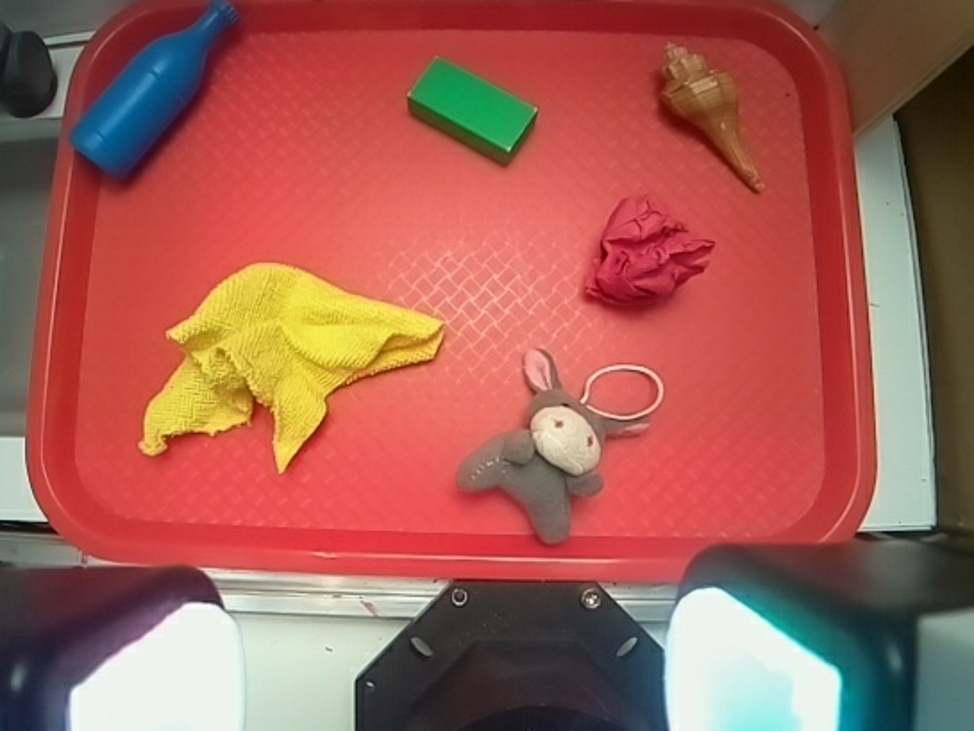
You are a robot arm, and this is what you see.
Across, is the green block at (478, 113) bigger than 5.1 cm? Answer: No
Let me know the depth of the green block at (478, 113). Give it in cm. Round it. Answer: 30 cm.
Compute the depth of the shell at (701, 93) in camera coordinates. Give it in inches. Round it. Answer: Maybe 11 in.
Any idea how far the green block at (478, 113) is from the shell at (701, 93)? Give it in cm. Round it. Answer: The distance is about 11 cm.
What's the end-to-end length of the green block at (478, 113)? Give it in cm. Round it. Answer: I make the green block at (478, 113) about 6 cm.
